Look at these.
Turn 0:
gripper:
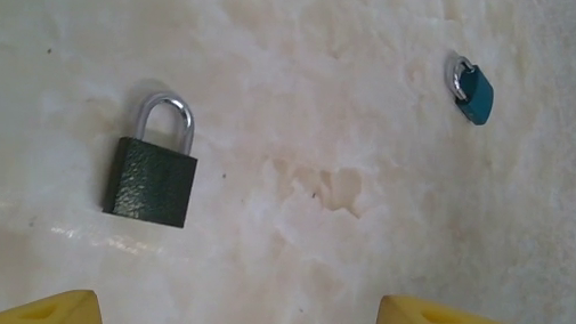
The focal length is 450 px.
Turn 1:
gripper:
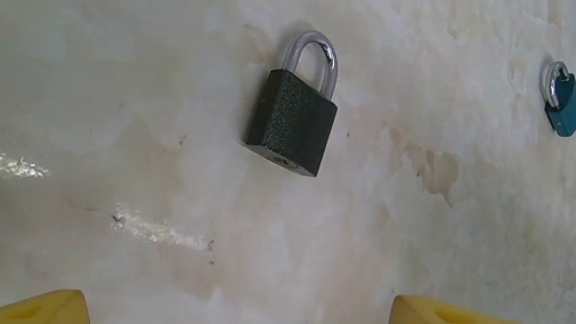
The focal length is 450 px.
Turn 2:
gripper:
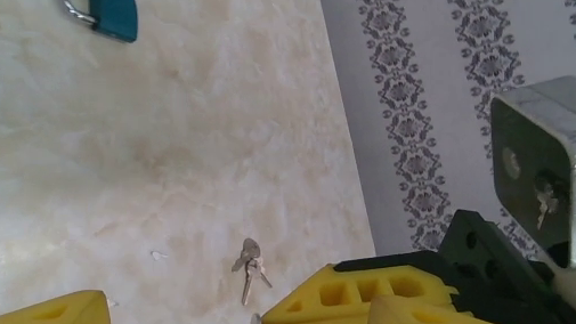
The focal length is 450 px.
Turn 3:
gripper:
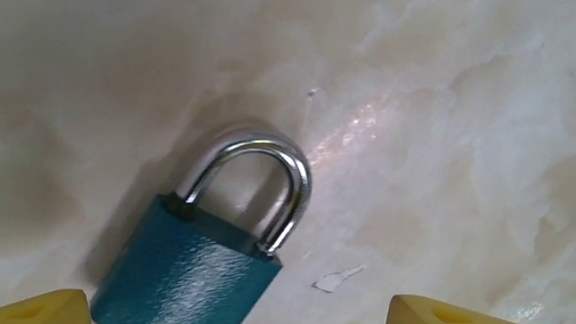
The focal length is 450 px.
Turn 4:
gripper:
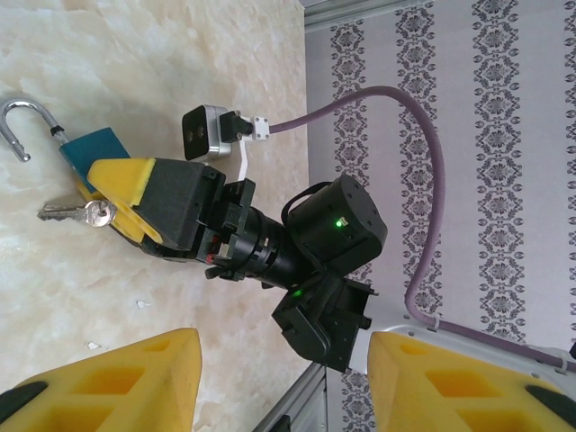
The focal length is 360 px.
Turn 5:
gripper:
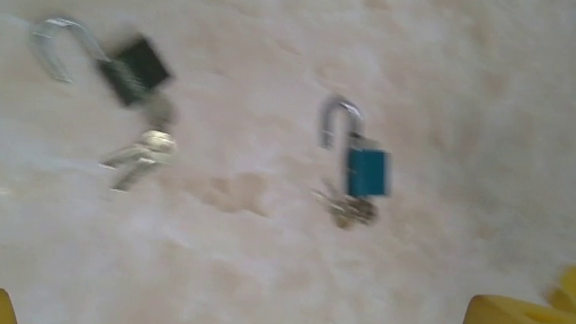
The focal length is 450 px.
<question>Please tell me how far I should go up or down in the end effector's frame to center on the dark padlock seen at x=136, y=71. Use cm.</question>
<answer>up: 0.7 cm</answer>
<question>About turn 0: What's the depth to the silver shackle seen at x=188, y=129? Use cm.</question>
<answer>18.3 cm</answer>
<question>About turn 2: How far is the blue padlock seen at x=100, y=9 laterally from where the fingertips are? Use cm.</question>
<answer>left: 9.8 cm</answer>
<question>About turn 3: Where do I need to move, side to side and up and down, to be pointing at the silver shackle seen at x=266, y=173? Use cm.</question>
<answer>right: 0.7 cm and up: 1.5 cm</answer>
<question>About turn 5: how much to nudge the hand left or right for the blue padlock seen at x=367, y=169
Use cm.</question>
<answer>right: 9.5 cm</answer>
